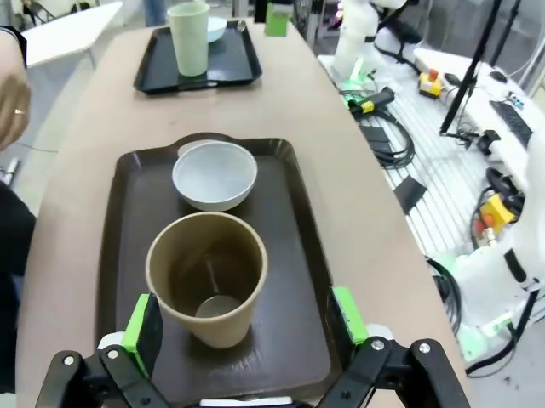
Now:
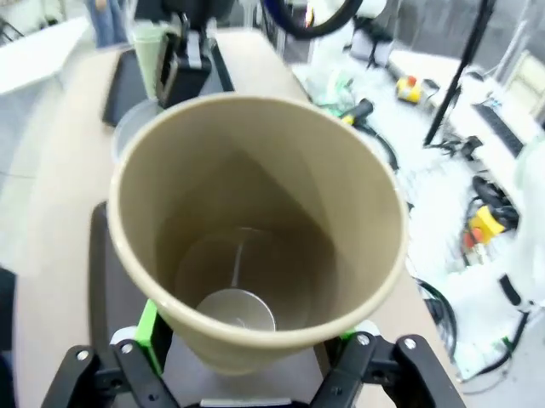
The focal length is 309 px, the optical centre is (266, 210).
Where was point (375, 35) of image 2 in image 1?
[403, 34]
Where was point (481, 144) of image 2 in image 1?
[498, 138]
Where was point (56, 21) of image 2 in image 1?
[89, 6]
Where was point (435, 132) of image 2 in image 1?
[451, 121]
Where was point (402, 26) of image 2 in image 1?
[432, 28]
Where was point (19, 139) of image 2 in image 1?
[47, 115]
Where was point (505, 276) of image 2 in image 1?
[510, 251]
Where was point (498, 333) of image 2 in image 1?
[503, 315]
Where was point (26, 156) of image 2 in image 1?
[53, 131]
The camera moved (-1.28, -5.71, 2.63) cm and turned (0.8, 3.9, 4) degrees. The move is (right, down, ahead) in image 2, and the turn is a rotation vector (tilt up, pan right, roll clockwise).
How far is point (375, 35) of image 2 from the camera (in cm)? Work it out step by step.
Match in image 1: (403, 34)
Lens distortion: too large to triangulate
Depth ~ 196.0 cm
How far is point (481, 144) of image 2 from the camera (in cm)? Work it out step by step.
Match in image 1: (498, 138)
Lens distortion: too large to triangulate
Depth ~ 77.5 cm
